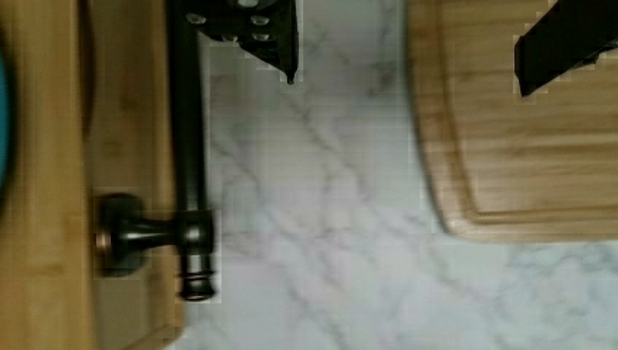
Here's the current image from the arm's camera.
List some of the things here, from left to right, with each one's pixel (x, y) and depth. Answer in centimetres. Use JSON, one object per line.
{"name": "blue plate", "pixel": [5, 108], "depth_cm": 22.9}
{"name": "wooden drawer", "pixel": [89, 91], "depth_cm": 26.6}
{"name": "black metal drawer handle", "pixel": [123, 236], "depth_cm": 27.5}
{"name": "wooden cutting board", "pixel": [503, 166], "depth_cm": 33.2}

